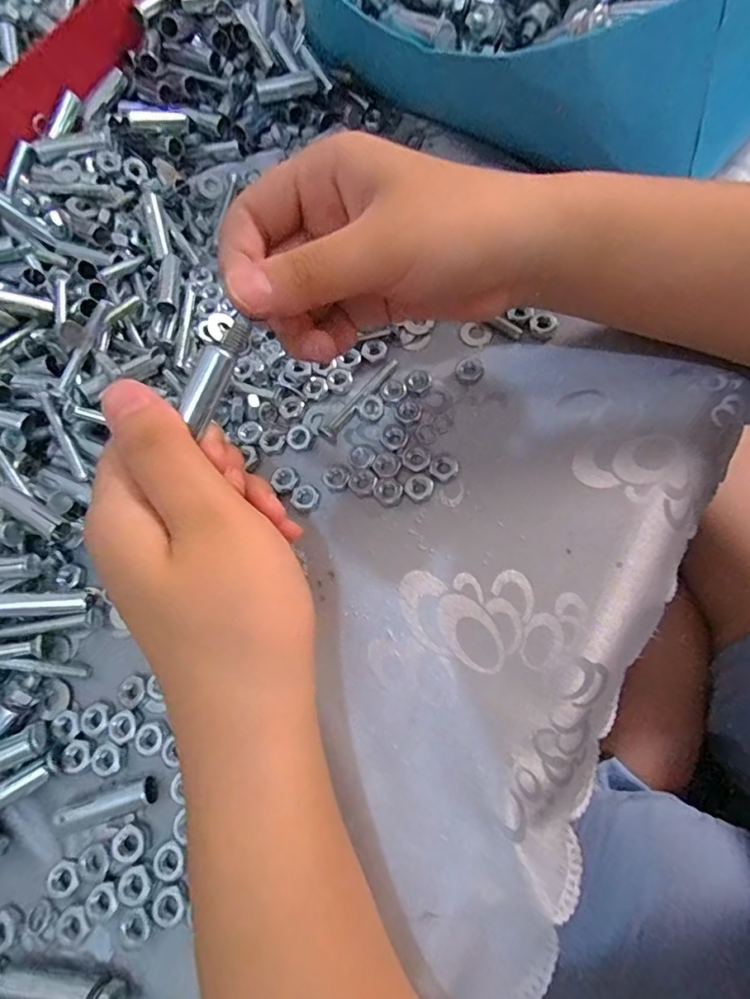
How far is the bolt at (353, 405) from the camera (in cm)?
25.9
